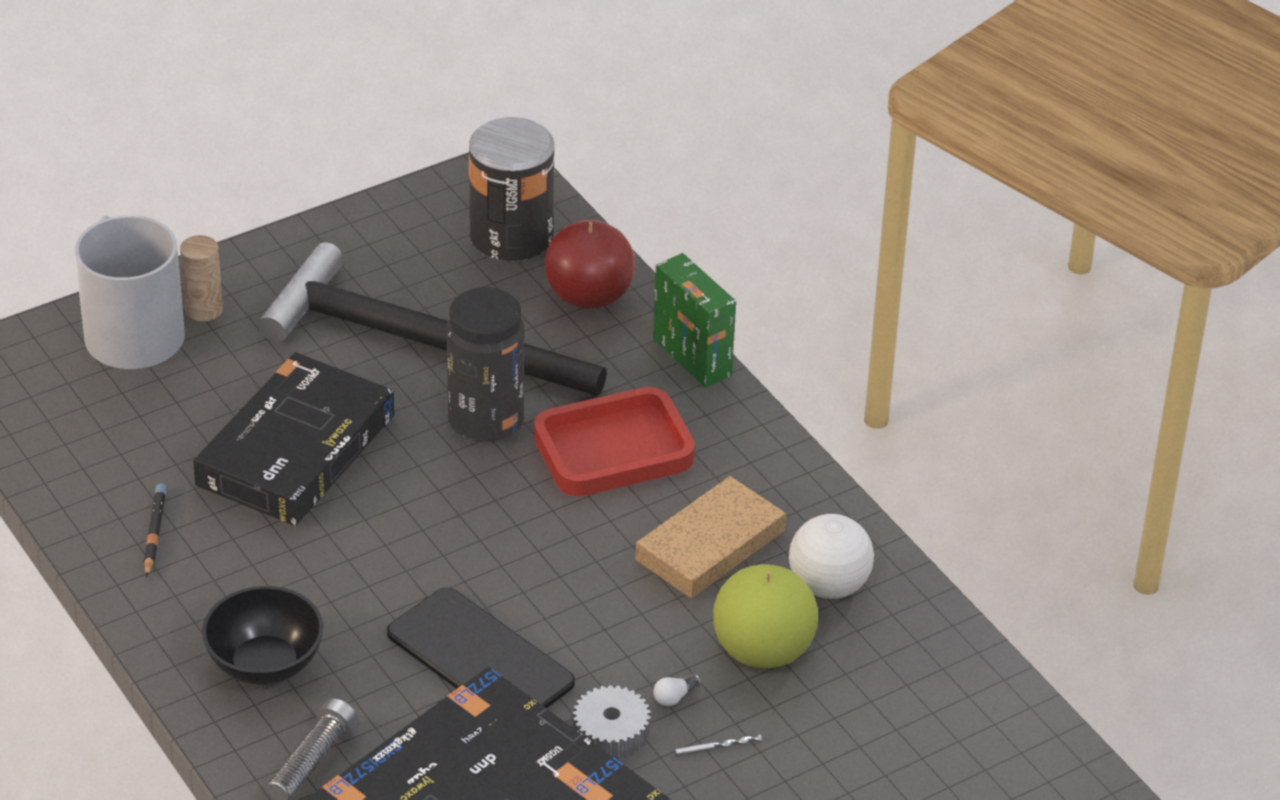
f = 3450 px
**Who's closer to the camera, the ball located at x=832, y=555 or point x=921, y=426?**
I'd say the ball located at x=832, y=555.

**Who's closer to the camera, point x=1165, y=648 or the cylinder located at x=201, y=278?**
I'd say the cylinder located at x=201, y=278.

**Who's closer to the camera, point x=542, y=128 or the gear located at x=613, y=720?**
I'd say the gear located at x=613, y=720.

**Depth-wise, which is further back, point x=514, y=245 or point x=484, y=698?**
Point x=514, y=245 is deeper.

